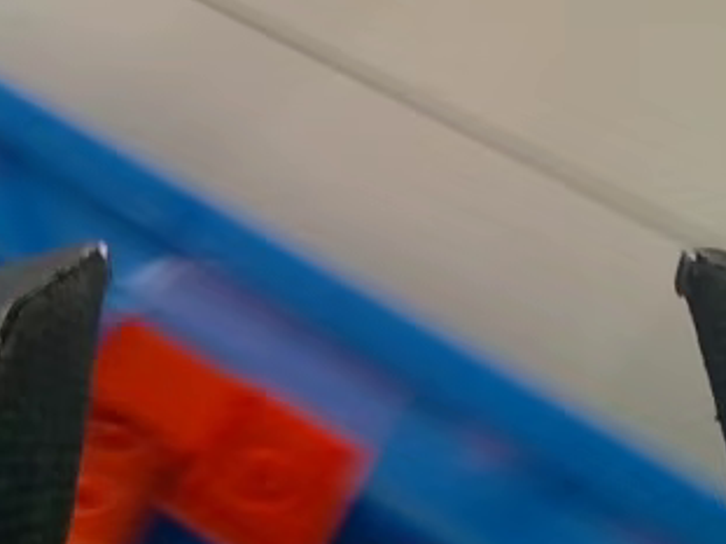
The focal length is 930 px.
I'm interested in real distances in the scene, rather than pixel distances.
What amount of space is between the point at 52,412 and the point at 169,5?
19.4 cm

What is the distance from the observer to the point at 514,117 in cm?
24.6

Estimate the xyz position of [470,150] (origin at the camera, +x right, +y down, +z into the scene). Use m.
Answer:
(0.027, -0.031, 0.239)

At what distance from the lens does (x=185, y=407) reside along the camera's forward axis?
17.5cm

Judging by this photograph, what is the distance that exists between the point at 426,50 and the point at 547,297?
7.9 centimetres

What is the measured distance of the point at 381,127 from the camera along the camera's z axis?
238 mm

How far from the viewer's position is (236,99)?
0.776ft

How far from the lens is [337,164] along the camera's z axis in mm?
230

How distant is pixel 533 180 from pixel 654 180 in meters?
0.031

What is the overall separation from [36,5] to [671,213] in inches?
6.95

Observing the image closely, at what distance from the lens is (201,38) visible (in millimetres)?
245

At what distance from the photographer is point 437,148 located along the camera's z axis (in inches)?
9.36

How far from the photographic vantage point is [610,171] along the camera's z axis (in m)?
0.241

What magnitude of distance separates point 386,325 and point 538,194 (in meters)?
0.085

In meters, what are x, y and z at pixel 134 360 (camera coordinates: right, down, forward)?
(-0.045, 0.017, 0.178)

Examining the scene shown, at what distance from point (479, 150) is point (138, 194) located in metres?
0.099

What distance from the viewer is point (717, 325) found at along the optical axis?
0.318 ft

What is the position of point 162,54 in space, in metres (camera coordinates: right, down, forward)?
(-0.054, -0.058, 0.240)
